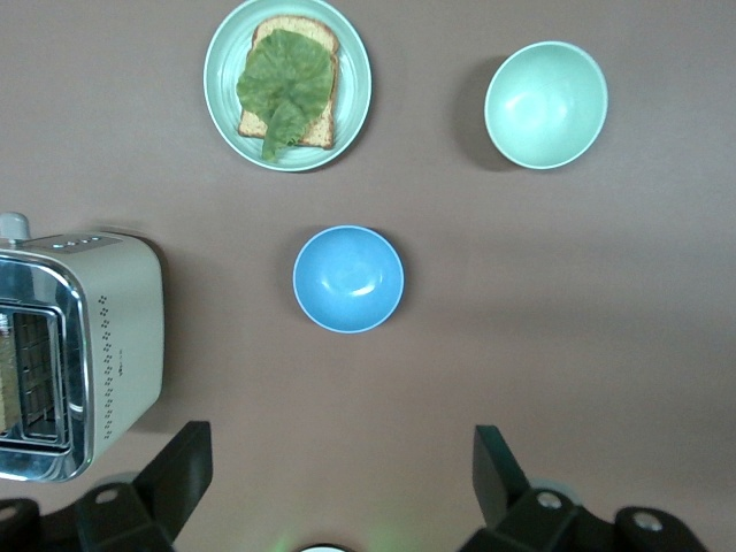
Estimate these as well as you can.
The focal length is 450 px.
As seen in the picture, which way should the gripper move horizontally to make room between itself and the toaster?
Right
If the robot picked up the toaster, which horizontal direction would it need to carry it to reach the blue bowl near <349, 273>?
Right
